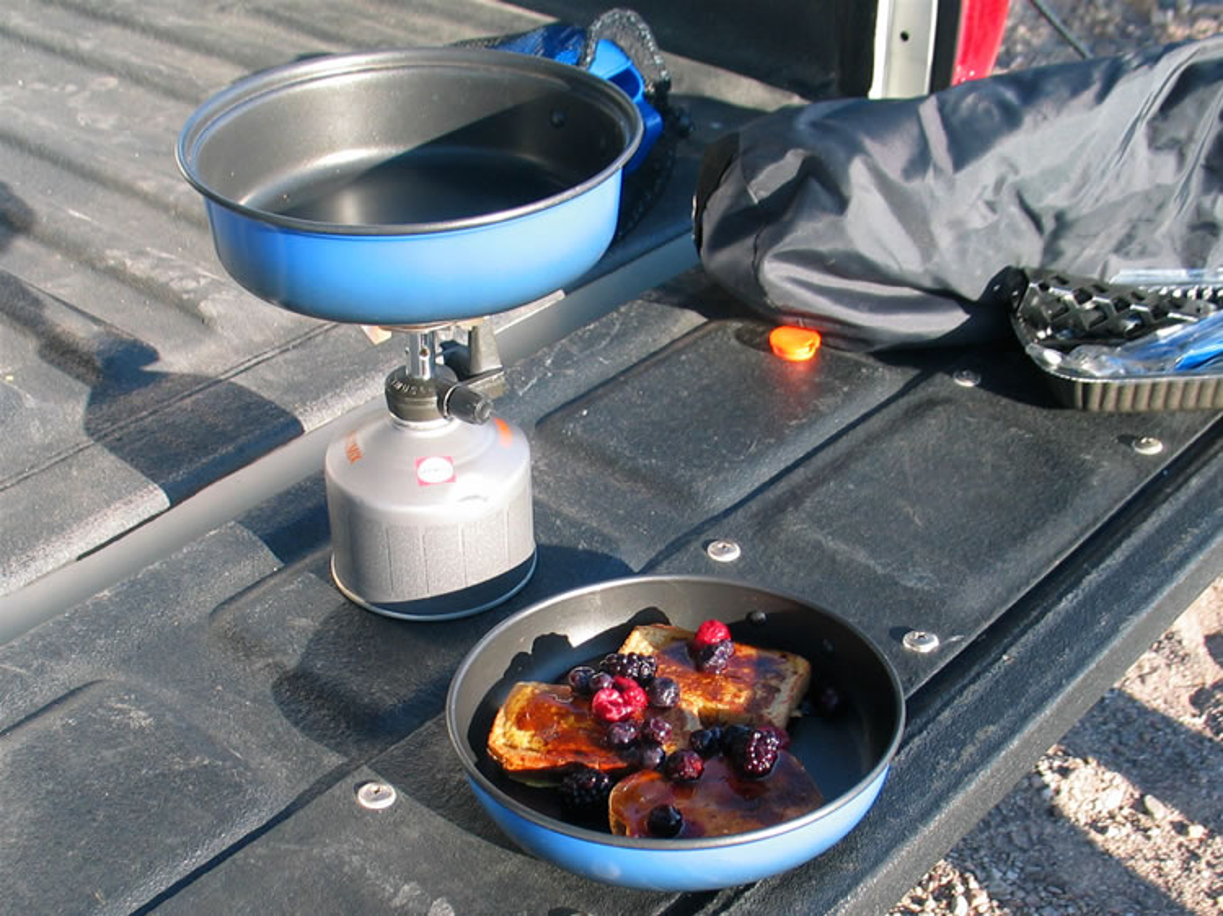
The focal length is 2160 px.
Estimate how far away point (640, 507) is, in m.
1.164
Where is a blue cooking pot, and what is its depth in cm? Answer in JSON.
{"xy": [410, 181], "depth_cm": 109.0}
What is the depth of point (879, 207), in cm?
124.2
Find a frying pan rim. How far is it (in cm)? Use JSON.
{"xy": [400, 61], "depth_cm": 107.7}
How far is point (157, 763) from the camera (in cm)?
99.4
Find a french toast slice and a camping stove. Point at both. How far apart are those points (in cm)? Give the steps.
French toast slice: at (715, 799), depth ≈ 92.7 cm
Camping stove: at (432, 491), depth ≈ 102.8 cm
Difference across the image ≈ 18.4 cm
Depth difference = 102.8 - 92.7 = 10.1 cm
Straight-line distance = √(difference across the image² + depth difference²) = √(18.4² + 10.1²) = 21.0 cm
